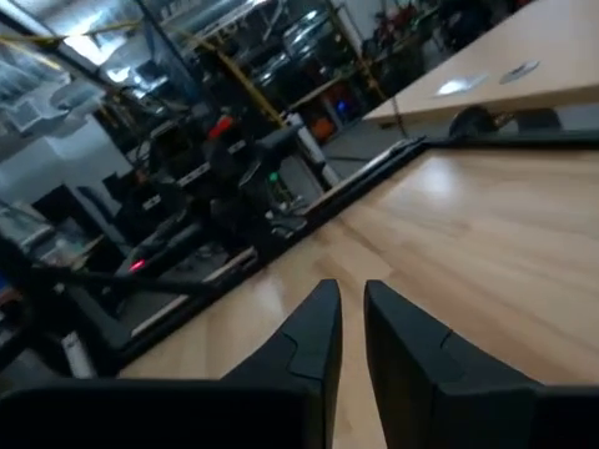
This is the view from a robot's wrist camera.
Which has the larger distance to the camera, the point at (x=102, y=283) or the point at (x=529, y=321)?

the point at (x=102, y=283)

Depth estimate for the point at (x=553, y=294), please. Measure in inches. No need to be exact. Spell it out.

twelve inches

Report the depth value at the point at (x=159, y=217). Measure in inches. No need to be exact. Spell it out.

twenty-three inches

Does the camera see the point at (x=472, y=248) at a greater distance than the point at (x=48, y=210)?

no

